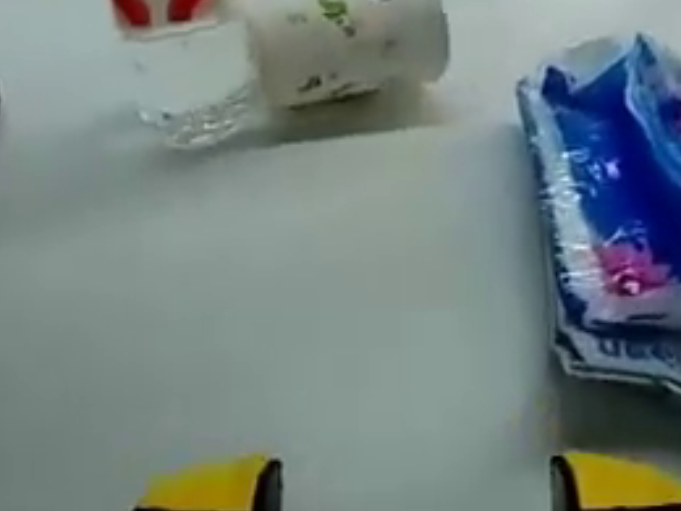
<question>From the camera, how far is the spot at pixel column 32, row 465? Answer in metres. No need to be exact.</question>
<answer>About 0.15 metres from the camera.</answer>
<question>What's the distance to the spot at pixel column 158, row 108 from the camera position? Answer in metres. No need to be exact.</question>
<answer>Around 0.22 metres.</answer>
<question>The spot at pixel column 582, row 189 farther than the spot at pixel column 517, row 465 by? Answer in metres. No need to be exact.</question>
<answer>It's 0.04 metres farther away.</answer>
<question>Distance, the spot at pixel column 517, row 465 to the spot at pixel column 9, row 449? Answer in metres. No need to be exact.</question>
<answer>~0.17 metres</answer>
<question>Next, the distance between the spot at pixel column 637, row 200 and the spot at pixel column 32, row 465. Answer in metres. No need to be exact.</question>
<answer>0.23 metres</answer>
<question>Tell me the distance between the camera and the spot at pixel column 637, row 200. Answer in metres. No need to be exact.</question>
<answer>It's 0.19 metres away.</answer>
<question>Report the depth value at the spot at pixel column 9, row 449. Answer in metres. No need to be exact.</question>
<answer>Around 0.16 metres.</answer>
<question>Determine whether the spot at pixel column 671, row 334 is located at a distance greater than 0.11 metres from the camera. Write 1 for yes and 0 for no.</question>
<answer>1</answer>
